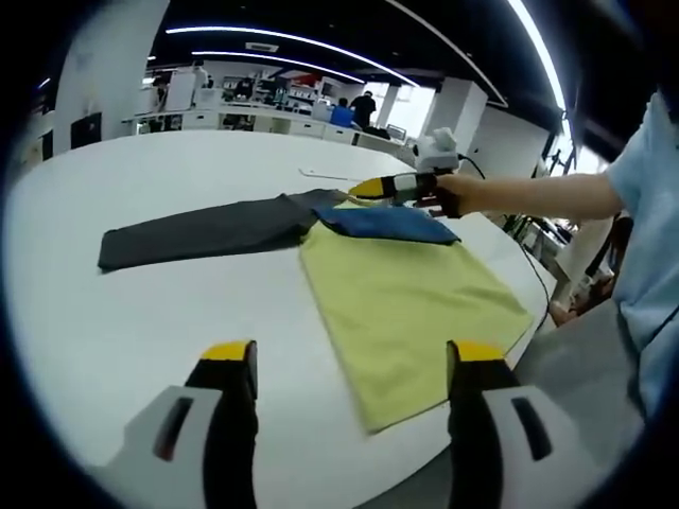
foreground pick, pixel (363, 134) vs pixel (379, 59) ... pixel (363, 134)
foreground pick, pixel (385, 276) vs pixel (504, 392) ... pixel (504, 392)
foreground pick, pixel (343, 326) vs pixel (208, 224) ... pixel (343, 326)
